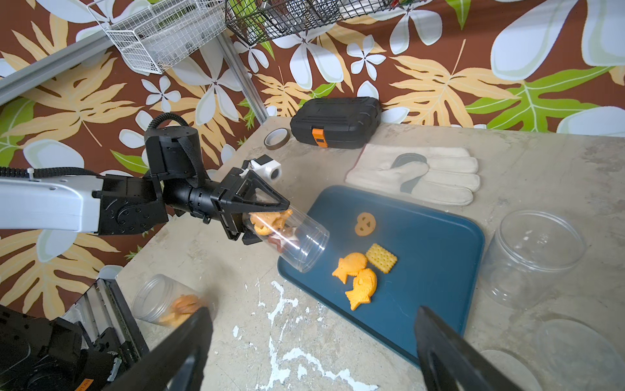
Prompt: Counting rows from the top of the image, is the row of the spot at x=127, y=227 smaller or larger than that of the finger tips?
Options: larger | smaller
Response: smaller

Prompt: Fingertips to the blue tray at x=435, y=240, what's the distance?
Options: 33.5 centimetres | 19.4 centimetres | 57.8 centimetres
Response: 33.5 centimetres

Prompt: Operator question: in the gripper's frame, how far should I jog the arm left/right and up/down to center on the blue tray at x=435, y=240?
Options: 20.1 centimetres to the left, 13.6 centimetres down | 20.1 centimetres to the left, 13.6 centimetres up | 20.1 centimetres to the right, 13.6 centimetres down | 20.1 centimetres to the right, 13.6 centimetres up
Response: 20.1 centimetres to the right, 13.6 centimetres down

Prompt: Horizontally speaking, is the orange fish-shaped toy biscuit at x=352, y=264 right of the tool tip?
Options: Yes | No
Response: Yes

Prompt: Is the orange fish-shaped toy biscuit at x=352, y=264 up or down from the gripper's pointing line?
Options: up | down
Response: down

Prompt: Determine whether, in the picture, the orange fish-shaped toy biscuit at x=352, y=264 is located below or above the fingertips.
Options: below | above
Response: above

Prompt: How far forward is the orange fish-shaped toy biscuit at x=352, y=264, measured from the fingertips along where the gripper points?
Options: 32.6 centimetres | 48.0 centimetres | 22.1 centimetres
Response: 22.1 centimetres

